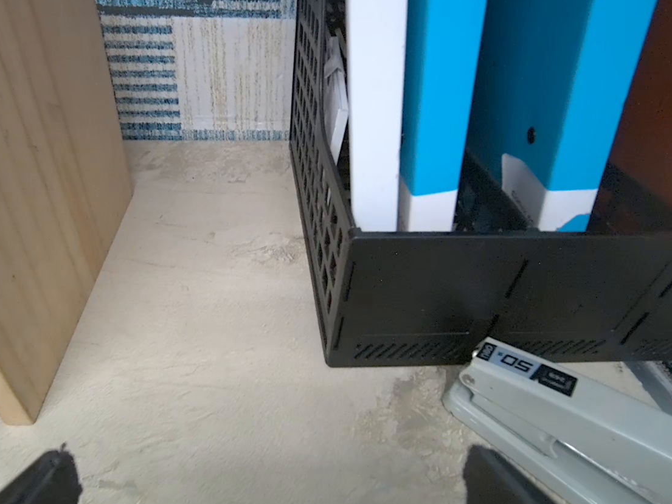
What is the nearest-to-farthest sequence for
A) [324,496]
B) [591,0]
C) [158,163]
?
[591,0] → [324,496] → [158,163]

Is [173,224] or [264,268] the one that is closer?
[264,268]

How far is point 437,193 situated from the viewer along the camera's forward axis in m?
0.20

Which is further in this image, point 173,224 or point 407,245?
point 173,224

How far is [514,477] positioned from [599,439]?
0.14 metres

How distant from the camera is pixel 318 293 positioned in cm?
27.6

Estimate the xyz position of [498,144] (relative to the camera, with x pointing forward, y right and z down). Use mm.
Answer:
(254, 91, -58)

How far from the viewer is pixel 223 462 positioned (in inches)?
7.63

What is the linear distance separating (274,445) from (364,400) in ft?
0.18

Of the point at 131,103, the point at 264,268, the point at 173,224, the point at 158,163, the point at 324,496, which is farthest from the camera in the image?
the point at 131,103

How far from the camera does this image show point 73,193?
0.22 m

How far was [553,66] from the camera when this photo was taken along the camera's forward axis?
0.20m

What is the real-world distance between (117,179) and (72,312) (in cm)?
11.3

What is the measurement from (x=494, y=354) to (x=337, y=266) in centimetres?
8.8

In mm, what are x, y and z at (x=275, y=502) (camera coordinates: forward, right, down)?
(186, -29, 106)

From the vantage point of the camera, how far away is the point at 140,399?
208mm

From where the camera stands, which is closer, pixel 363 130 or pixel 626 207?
pixel 363 130

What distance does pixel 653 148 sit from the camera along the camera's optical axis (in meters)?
0.25

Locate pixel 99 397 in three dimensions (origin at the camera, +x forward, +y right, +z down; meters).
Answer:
(0.204, -0.128, 0.073)

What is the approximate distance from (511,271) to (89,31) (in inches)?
10.93

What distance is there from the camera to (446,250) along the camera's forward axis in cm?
20.0

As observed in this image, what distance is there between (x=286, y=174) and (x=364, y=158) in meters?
0.23

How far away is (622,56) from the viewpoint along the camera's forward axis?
7.10 inches
